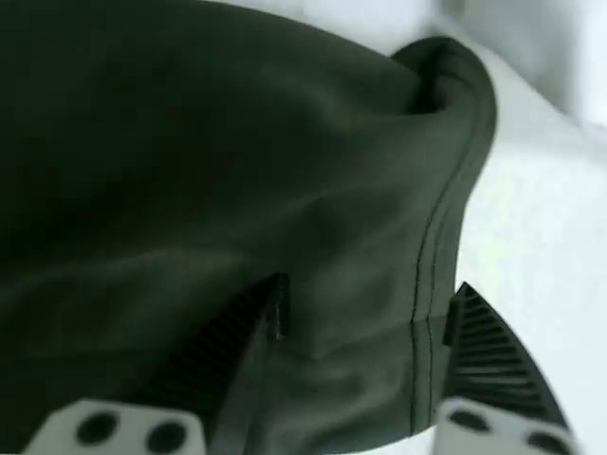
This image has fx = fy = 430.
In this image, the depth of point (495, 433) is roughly 7.2 cm.
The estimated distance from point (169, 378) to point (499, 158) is 12.4 cm.
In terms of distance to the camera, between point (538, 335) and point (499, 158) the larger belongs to point (538, 335).
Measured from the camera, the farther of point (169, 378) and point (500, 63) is point (500, 63).
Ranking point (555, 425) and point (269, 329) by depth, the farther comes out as point (269, 329).
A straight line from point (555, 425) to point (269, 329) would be 6.7 cm long.
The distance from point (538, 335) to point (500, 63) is 10.7 cm.
